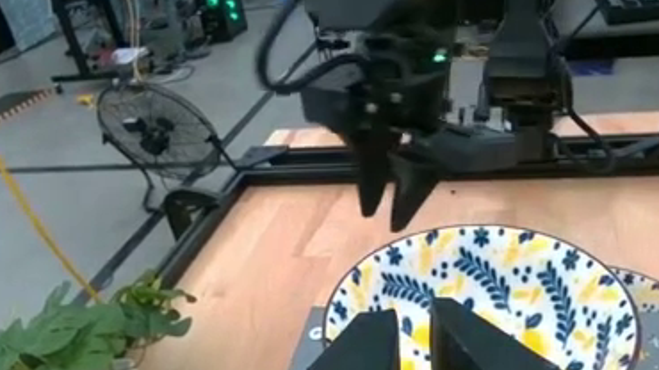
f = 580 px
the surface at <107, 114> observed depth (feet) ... 8
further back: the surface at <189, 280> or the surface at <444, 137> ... surface at <189, 280>
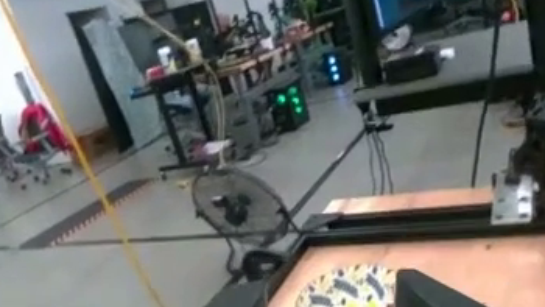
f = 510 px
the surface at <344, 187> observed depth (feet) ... 11
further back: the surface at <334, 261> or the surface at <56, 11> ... surface at <56, 11>
